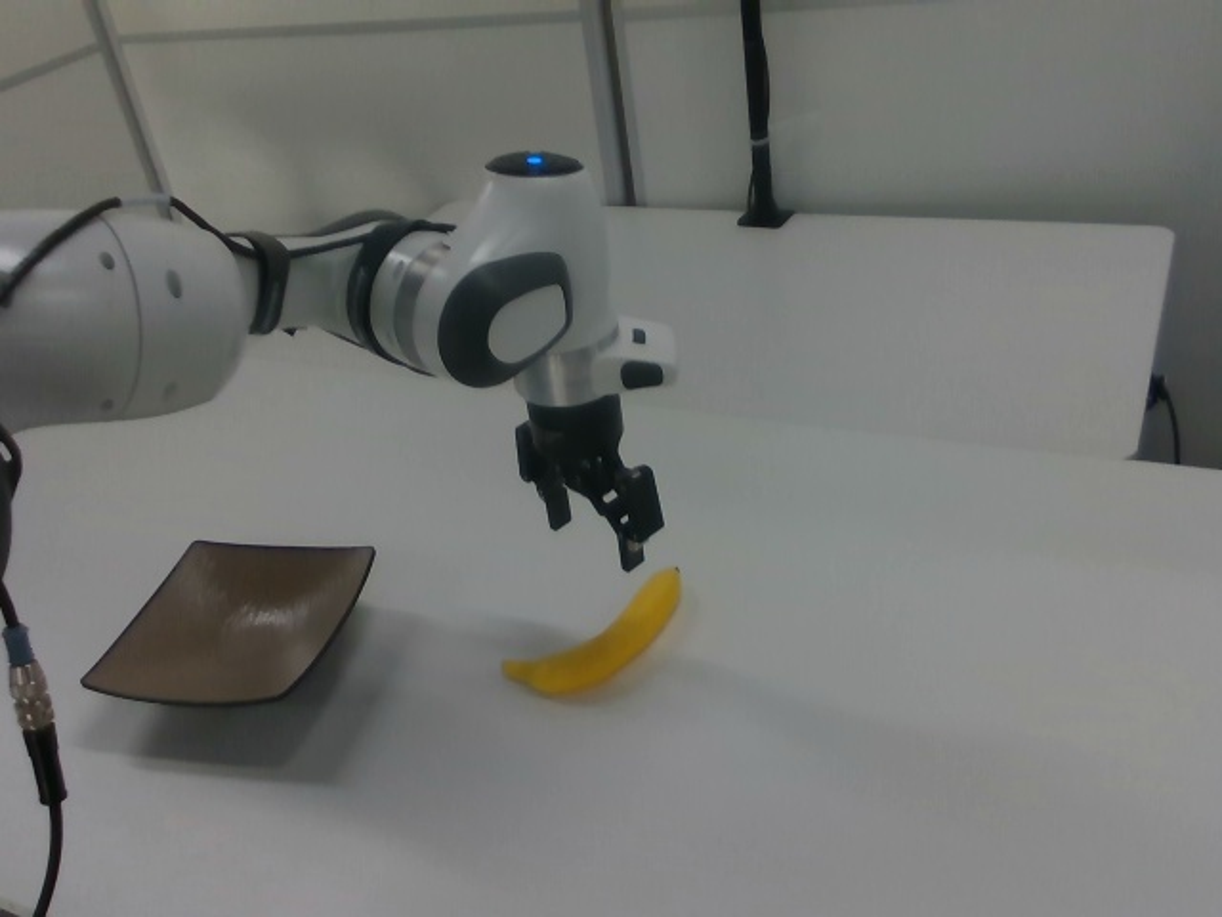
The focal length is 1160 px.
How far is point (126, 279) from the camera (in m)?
0.57
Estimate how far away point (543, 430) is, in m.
0.90
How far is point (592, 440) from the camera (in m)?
0.90
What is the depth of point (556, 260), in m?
0.79
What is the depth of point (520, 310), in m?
0.77
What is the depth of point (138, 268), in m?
0.57
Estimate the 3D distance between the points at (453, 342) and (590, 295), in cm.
12.6
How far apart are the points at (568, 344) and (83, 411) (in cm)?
35.7
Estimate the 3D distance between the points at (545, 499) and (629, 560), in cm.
9.9
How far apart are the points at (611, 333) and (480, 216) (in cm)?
14.3
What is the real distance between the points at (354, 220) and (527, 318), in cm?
16.0
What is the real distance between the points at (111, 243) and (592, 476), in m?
0.44
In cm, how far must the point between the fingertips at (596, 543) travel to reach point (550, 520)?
4.7
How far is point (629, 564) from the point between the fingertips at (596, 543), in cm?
5.0
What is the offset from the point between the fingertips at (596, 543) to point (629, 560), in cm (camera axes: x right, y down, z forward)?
2.7, 1.1, -4.1
